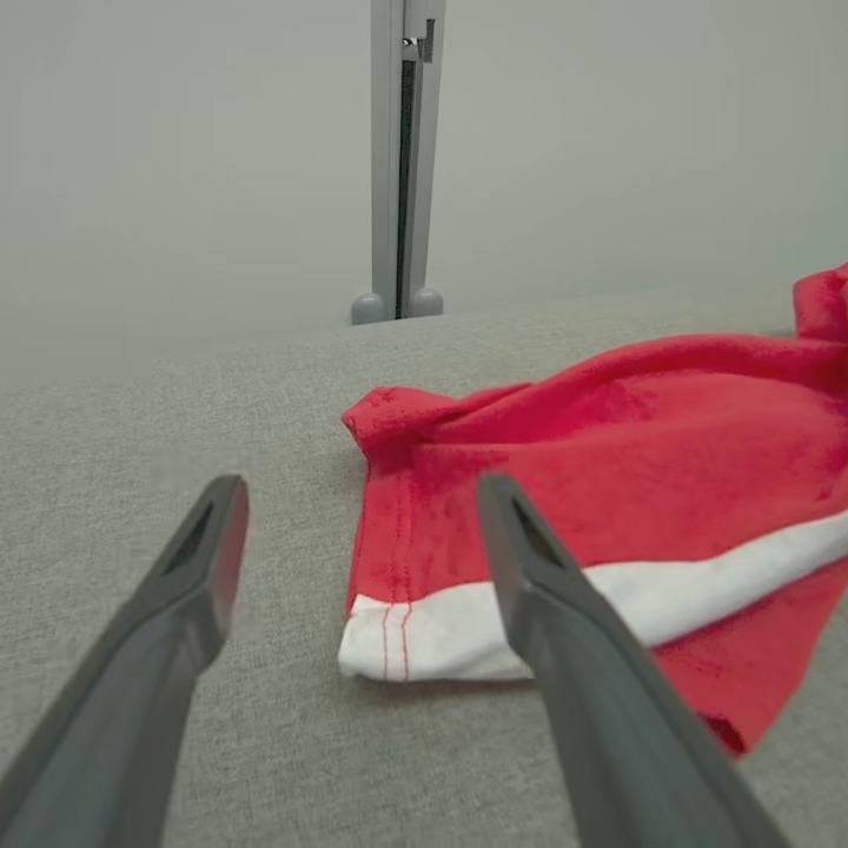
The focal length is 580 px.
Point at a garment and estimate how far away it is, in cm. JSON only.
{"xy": [682, 471], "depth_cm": 17.8}
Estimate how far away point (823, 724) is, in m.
0.158
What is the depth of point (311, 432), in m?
0.261
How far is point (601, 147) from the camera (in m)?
0.638
